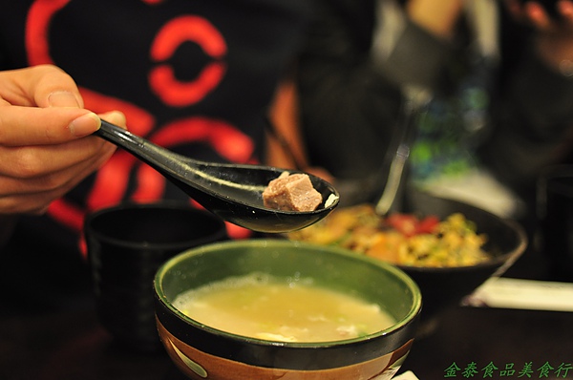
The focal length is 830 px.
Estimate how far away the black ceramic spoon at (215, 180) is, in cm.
40.2
